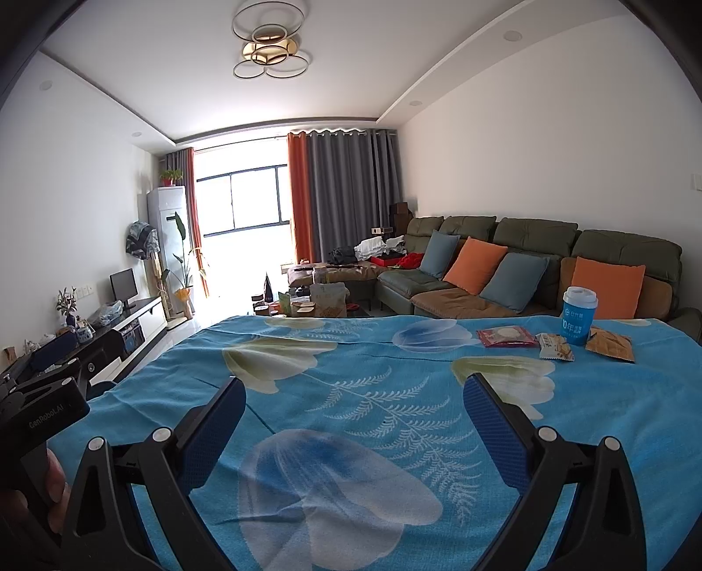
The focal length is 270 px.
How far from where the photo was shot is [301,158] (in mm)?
3257

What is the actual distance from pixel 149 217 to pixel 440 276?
340.0 centimetres

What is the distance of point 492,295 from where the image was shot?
1.454 meters

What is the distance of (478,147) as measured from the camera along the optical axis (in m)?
1.940

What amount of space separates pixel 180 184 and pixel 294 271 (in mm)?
2109

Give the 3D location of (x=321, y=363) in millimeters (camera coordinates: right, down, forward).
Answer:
(-38, 71, 319)

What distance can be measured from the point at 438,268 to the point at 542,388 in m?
1.989

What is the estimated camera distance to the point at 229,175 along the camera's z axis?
3325 millimetres

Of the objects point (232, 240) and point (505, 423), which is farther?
point (232, 240)

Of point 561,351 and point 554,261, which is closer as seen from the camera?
point 561,351

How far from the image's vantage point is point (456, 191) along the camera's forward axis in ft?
7.881

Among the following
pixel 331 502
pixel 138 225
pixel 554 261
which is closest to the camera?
pixel 331 502

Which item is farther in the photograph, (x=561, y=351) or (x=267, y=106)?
(x=267, y=106)

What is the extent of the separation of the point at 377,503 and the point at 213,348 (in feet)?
1.042

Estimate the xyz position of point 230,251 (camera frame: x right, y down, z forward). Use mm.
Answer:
(-1823, -782, 3666)

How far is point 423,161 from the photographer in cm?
290.5

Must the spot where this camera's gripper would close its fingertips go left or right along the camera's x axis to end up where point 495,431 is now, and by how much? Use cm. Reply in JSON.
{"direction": "right", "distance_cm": 4.7}

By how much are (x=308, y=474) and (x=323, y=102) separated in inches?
132.39

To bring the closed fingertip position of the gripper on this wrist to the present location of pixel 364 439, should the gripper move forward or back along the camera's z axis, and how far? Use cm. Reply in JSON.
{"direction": "forward", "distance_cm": 6.7}

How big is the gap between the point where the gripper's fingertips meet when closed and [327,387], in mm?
153

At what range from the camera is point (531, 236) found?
4.629 ft

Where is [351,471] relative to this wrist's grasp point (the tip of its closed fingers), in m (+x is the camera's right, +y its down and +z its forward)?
(-0.002, 0.081, 0.036)

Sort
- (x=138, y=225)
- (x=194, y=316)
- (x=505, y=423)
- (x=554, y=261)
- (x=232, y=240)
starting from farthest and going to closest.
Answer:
1. (x=232, y=240)
2. (x=194, y=316)
3. (x=138, y=225)
4. (x=554, y=261)
5. (x=505, y=423)

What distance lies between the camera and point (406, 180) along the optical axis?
3.429m

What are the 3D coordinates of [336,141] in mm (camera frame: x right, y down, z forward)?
(-232, -2283, 3277)

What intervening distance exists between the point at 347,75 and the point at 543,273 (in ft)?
7.795

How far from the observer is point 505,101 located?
1.431 meters
